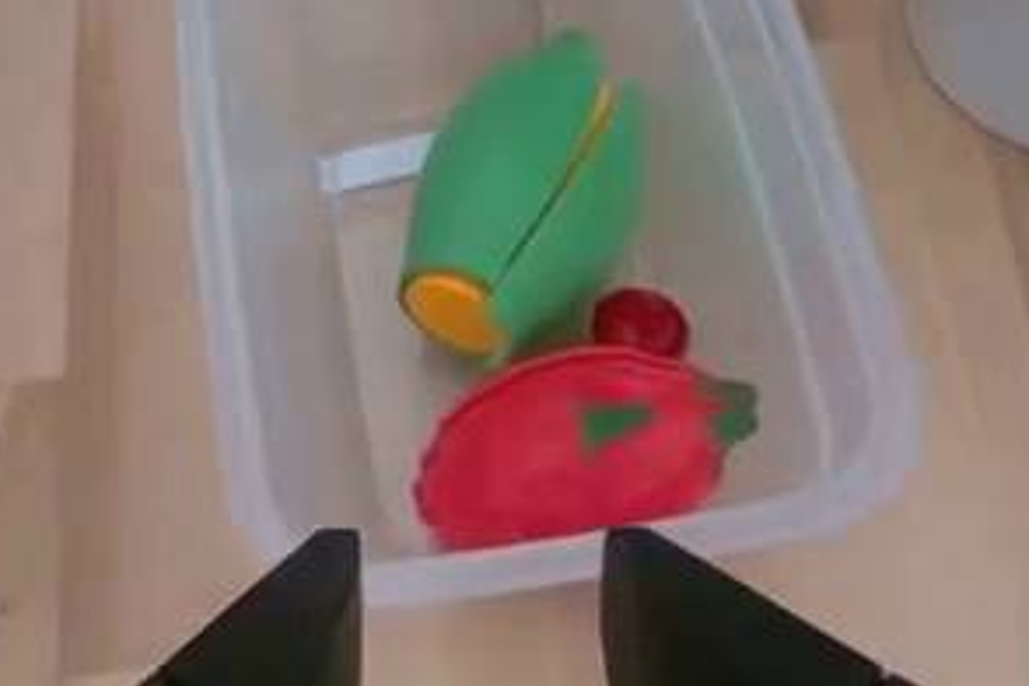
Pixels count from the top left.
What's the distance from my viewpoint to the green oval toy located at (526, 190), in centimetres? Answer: Approximately 25.6 centimetres.
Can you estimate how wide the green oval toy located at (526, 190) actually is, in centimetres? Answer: Close to 5.3 centimetres.
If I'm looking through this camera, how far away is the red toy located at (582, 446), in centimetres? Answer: That's 23.4 centimetres.
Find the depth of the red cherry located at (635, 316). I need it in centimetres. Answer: 26.7 centimetres from the camera.
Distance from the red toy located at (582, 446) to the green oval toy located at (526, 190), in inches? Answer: I get 2.4 inches.
